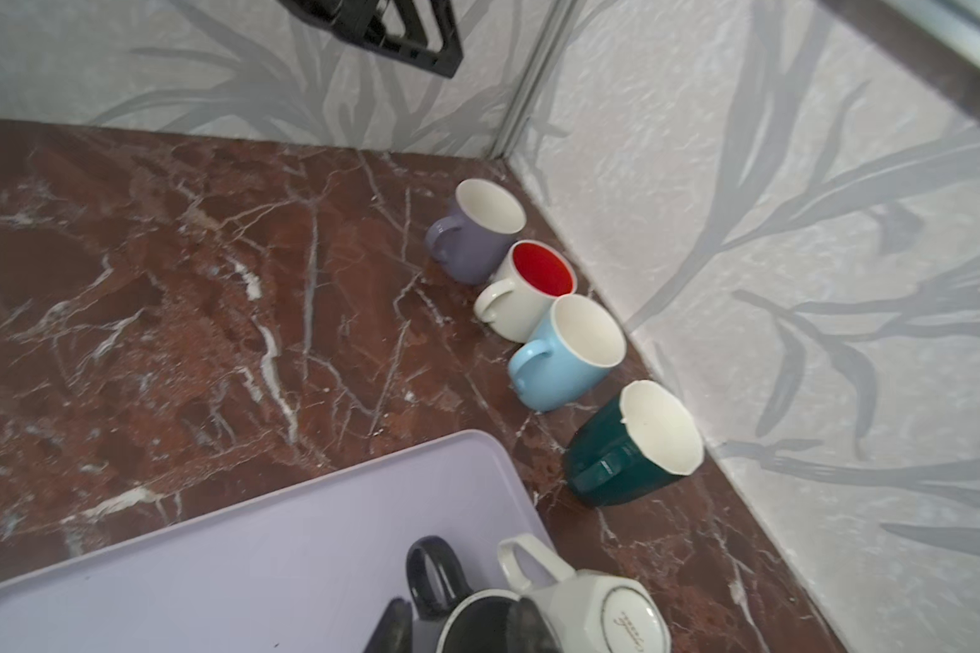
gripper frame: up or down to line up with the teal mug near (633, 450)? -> down
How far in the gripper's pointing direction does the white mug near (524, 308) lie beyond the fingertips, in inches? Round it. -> approximately 15 inches
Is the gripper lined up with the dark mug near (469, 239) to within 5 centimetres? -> yes
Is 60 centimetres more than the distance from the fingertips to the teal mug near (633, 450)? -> yes
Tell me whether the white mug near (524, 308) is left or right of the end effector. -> right
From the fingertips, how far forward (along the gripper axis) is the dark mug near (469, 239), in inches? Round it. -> approximately 17 inches
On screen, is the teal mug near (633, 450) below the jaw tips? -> no
